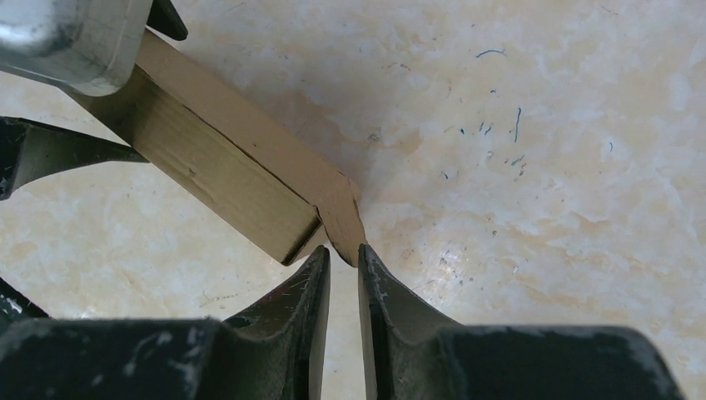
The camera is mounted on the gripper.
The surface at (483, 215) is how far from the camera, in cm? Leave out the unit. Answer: 25.8
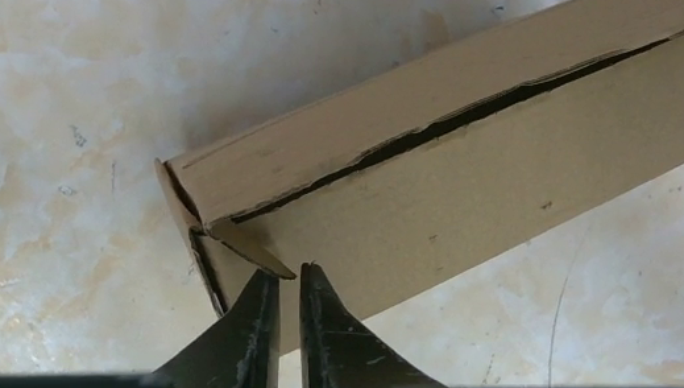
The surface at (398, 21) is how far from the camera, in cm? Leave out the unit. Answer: 27.6
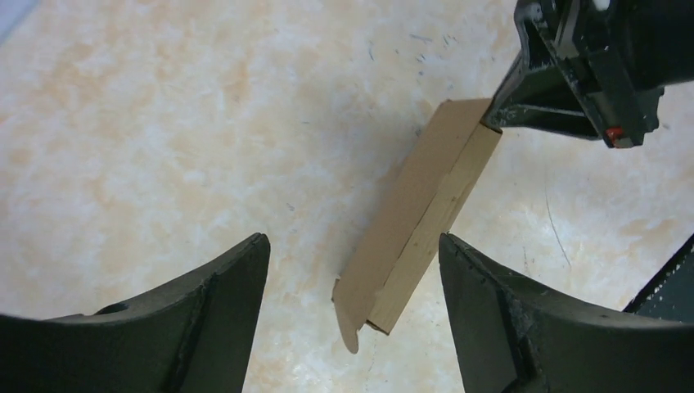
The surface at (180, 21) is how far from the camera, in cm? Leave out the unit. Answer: 39.6
